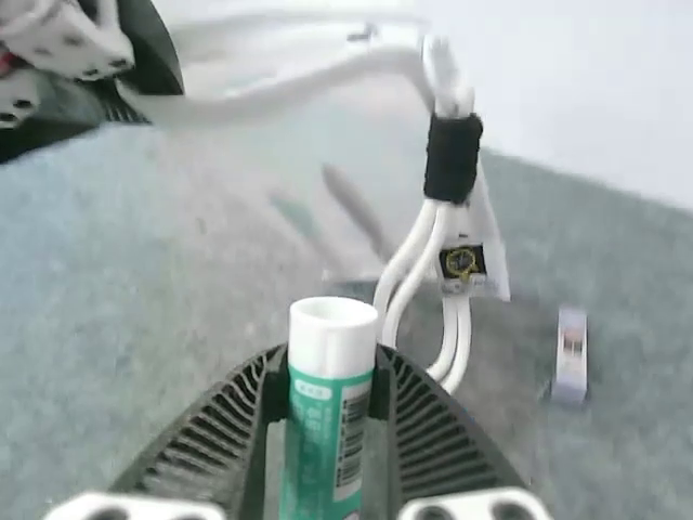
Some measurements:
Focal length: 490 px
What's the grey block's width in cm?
About 1.6 centimeters across.
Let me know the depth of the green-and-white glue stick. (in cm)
That's 11.2 centimeters.
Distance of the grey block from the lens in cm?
Maybe 26.8 centimeters.
